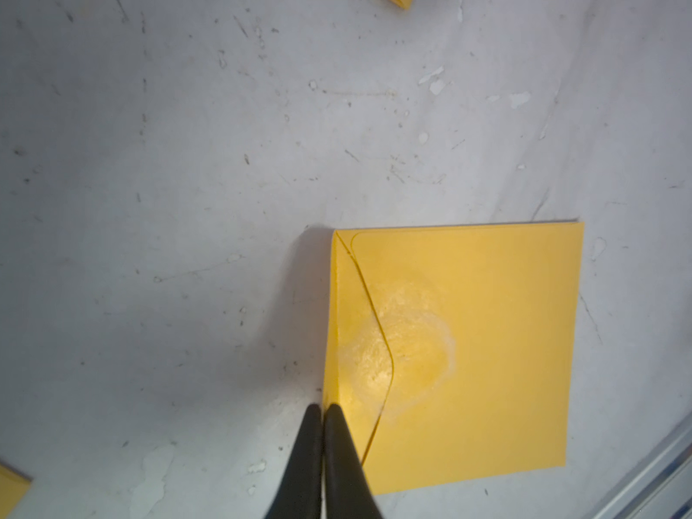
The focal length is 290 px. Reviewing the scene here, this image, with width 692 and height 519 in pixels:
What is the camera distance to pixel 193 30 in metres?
0.093

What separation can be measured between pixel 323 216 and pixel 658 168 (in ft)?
0.511

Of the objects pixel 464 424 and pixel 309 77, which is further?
pixel 464 424

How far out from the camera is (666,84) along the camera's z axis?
0.449 ft

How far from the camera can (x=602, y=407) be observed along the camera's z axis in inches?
6.06

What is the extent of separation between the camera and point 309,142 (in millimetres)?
106

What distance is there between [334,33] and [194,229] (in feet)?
0.271

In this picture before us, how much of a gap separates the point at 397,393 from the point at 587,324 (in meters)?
0.096

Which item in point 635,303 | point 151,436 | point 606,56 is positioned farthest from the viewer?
point 635,303

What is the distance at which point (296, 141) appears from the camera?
0.105 m

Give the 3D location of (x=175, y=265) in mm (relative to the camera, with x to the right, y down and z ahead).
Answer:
(-62, 2, 101)

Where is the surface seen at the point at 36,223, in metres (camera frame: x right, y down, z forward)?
(-0.103, -0.011, 0.090)

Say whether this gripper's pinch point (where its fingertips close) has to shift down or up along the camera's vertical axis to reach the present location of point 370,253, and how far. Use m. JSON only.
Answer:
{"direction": "up", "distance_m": 0.052}

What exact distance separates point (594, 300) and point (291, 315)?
0.140m

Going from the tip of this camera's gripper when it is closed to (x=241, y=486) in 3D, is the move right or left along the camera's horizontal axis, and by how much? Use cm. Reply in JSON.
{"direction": "left", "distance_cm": 3.7}

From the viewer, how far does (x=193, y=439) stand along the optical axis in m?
0.111

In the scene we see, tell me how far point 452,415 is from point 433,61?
137 mm

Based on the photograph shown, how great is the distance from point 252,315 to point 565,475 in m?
0.173

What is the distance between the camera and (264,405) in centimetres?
11.5

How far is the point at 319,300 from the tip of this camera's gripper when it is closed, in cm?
3.9

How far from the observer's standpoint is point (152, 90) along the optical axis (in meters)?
0.092

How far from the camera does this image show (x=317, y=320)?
0.116 metres

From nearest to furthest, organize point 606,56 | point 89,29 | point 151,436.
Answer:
point 89,29
point 151,436
point 606,56

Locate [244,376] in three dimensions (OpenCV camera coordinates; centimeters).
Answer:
(-4.0, 4.3, 11.2)

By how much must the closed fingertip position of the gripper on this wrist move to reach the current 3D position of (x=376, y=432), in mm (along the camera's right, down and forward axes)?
(19, 20, 30)

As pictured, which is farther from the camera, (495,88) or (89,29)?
(495,88)

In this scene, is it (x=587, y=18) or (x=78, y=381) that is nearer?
(x=78, y=381)
